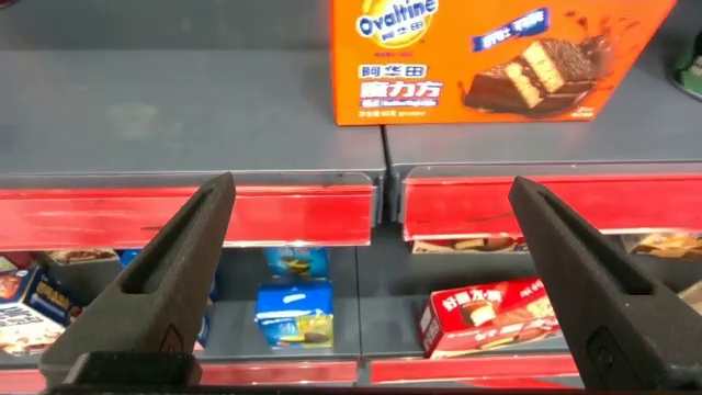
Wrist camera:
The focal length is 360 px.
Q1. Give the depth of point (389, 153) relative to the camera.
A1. approximately 8.9 inches

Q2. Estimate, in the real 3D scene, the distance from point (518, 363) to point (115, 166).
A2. approximately 23.1 inches

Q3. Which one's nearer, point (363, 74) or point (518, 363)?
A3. point (363, 74)

